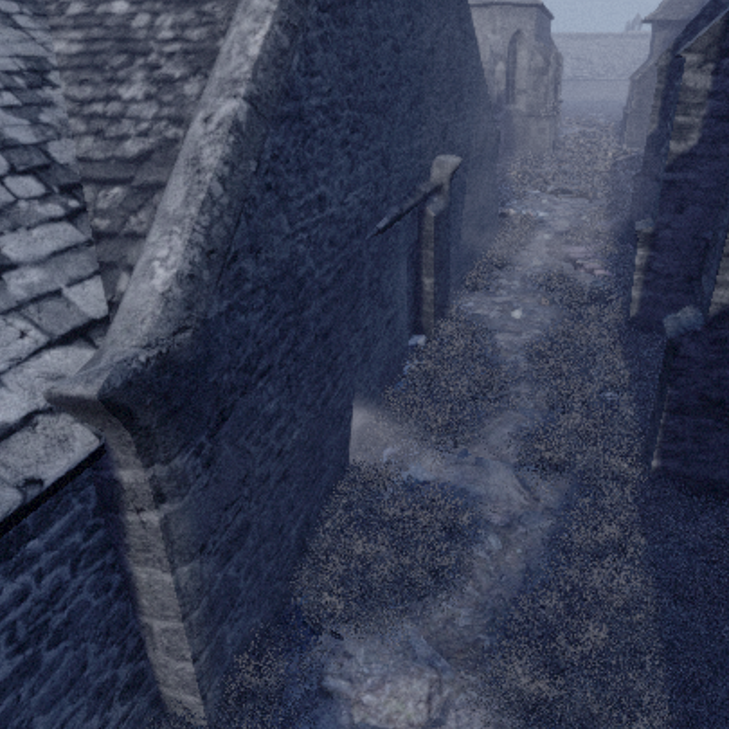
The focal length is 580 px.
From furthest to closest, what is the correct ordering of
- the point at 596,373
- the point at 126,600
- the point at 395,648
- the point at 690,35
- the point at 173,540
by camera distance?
the point at 690,35, the point at 596,373, the point at 395,648, the point at 126,600, the point at 173,540

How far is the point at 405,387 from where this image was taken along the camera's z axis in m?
9.34

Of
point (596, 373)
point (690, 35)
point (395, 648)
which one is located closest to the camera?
point (395, 648)

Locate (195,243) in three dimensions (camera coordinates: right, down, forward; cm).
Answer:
(-109, -83, 393)

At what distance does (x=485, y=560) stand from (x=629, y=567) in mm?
1456

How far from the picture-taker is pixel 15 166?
14.5 feet

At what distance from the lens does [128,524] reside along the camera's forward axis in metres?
4.07

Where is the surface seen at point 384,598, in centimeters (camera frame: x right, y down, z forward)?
(24, 214, 574)

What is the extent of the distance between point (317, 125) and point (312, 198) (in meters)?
0.71

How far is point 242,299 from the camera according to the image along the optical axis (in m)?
4.44

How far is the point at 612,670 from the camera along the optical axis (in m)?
4.75

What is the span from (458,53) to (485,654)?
9897 millimetres

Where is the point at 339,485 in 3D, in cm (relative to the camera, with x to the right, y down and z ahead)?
(-24, 136, 710)

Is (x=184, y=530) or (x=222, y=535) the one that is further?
(x=222, y=535)

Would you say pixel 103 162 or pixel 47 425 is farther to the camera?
pixel 103 162

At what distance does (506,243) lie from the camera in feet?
50.5

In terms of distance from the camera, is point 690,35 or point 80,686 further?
point 690,35

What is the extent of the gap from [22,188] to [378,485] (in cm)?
481

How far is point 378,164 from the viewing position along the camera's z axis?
726 cm

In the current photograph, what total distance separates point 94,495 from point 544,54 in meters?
30.1

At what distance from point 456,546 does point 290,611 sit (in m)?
1.69

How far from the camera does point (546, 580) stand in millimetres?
5870

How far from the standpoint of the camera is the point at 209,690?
485cm
